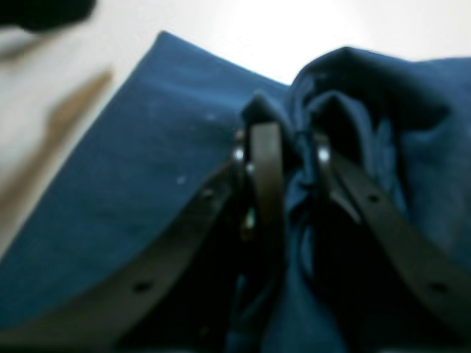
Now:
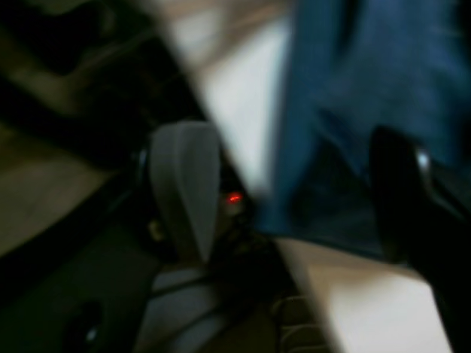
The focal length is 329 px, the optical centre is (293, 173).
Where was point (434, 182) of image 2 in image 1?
on the gripper
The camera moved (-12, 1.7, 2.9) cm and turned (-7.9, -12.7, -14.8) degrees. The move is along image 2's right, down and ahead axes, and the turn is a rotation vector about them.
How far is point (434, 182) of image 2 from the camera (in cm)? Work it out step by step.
In image 1: it moves with the camera, so can't triangulate
Estimated depth ≈ 7.8 cm
